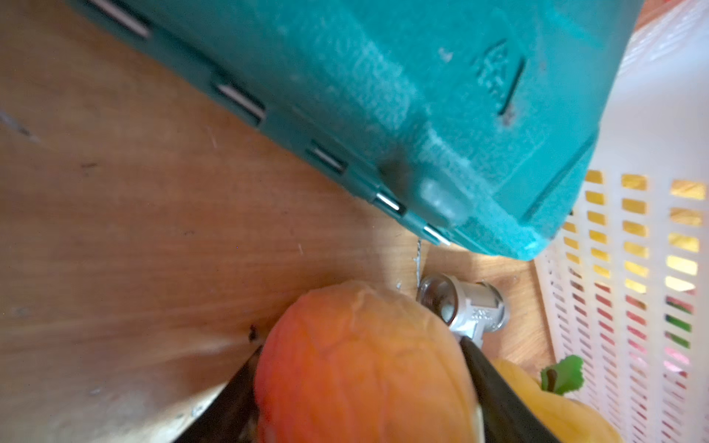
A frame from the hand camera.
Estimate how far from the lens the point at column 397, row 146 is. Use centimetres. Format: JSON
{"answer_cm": 6}
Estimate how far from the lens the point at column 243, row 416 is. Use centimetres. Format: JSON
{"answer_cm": 7}
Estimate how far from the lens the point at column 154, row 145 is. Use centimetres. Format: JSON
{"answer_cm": 7}
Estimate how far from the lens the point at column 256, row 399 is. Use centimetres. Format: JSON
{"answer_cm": 8}
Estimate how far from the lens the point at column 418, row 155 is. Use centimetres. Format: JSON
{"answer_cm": 6}
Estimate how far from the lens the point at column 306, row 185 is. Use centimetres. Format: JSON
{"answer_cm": 10}
